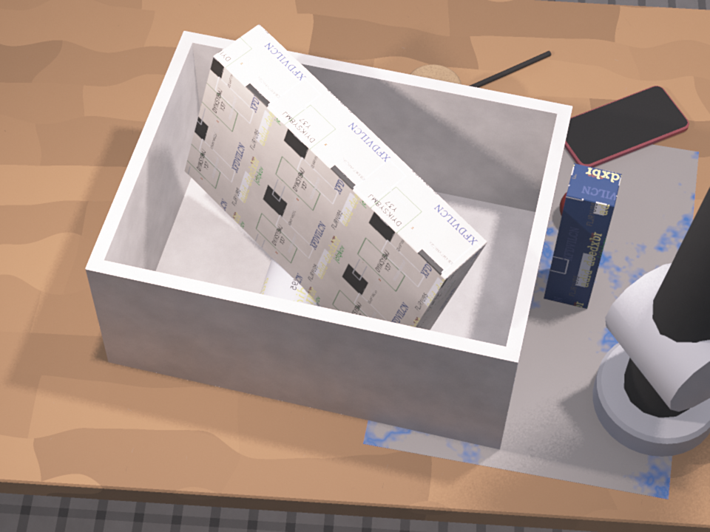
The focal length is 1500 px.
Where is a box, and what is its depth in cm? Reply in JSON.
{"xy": [582, 235], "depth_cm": 145.0}
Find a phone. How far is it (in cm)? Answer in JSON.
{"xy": [623, 126], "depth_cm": 167.5}
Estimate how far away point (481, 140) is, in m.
1.537
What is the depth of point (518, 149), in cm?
153.5
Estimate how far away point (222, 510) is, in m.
2.296
